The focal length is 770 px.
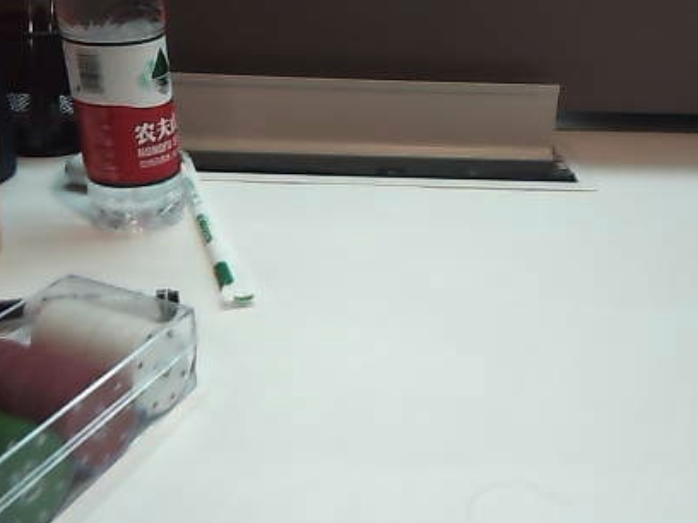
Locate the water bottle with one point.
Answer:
(122,70)

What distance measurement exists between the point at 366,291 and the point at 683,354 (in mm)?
179

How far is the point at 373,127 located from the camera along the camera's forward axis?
703 mm

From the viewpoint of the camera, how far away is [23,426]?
0.290m

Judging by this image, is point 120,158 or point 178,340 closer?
point 178,340

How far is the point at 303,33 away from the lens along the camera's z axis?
70.2cm

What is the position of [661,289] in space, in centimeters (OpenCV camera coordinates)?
(19.2, 1.7, 47.7)

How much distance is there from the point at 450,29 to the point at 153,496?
52.1cm

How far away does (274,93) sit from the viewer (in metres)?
0.690

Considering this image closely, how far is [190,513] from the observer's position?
0.986 feet

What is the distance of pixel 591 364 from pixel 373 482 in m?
0.147

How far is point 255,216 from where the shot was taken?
560 millimetres

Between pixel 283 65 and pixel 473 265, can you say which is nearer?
pixel 473 265

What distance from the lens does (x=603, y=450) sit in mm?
341

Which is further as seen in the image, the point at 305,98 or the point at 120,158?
the point at 305,98

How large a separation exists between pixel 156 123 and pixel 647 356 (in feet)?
1.067

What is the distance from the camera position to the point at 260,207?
1.881 feet

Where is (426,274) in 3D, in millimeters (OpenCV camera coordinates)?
(49, 8, 487)
